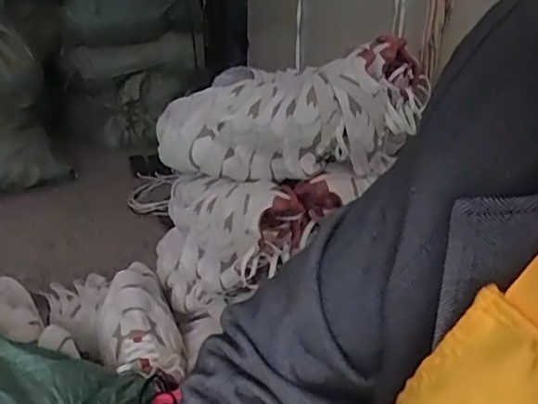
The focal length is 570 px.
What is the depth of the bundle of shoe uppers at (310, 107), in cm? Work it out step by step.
Opposite edges: (158, 152), (429, 93)
Real size ~ 41.8 cm
Size in the image = sqrt((429 - 158)**2 + (152 - 93)**2) = 277 px
Depth = focal length * real size / size in the image = 570 * 41.8 / 277 = 86.0 cm
